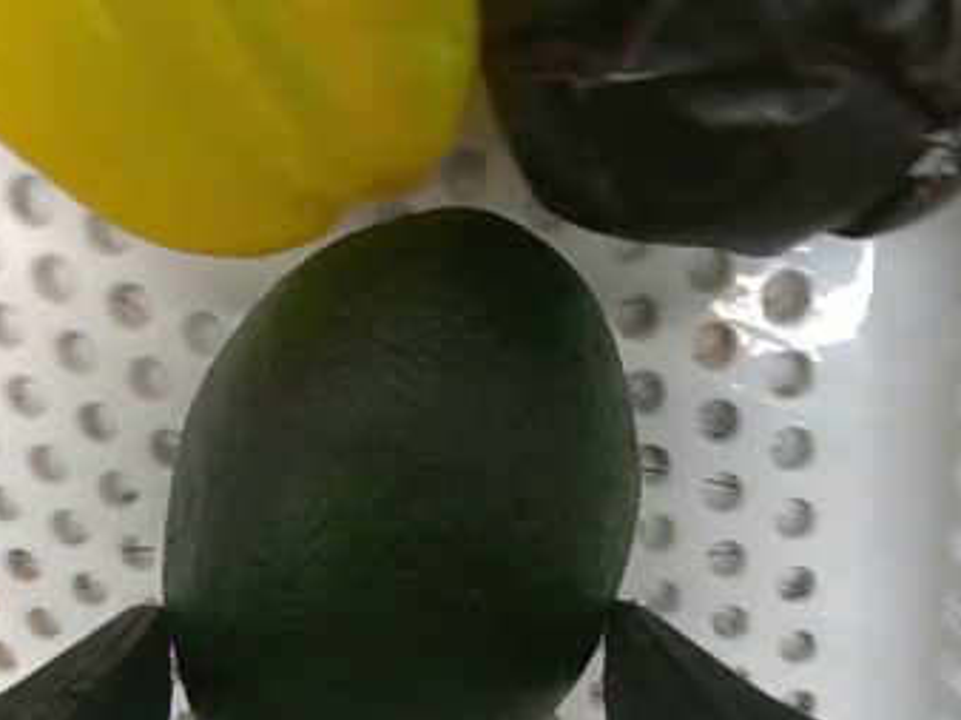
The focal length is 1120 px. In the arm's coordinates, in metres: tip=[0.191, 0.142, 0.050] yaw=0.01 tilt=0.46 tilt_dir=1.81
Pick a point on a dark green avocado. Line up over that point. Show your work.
Dark green avocado: pixel (405, 502)
Going straight down, the gripper lands at: (385, 631)
Gap right in the picture ~ 0.004 m
Gap up in the picture ~ 0.028 m
Picture right, in the arm's axes = (cos(yaw), sin(yaw)) = (cos(0.01), sin(0.01)) = (1.000, 0.010)
Picture up, in the arm's axes = (-sin(yaw), cos(yaw)) = (-0.010, 1.000)
Move = gap right * picture right + gap up * picture up = 0.004 * (1.000, 0.010) + 0.028 * (-0.010, 1.000) = (0.004, 0.028) m
New position = tip + move = (0.191, 0.142) + (0.004, 0.028) = (0.195, 0.170) m
Distance to move = sqrt(0.004**2 + 0.028**2) = 0.028 m
Lined up to begin with (within 0.02 m)? 0.028 >= 0.02, so no
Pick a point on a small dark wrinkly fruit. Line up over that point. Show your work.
Small dark wrinkly fruit: pixel (752, 21)
Going straight down, the gripper lands at: (385, 631)
Gap right in the picture ~ 0.035 m
Gap up in the picture ~ 0.076 m
Picture right, in the arm's axes = (cos(yaw), sin(yaw)) = (cos(0.01), sin(0.01)) = (1.000, 0.010)
Picture up, in the arm's axes = (-sin(yaw), cos(yaw)) = (-0.010, 1.000)
Move = gap right * picture right + gap up * picture up = 0.035 * (1.000, 0.010) + 0.076 * (-0.010, 1.000) = (0.034, 0.076) m
New position = tip + move = (0.191, 0.142) + (0.034, 0.076) = (0.225, 0.218) m
Distance to move = sqrt(0.034**2 + 0.076**2) = 0.083 m
Lined up to begin with (within 0.02 m)? 0.083 >= 0.02, so no
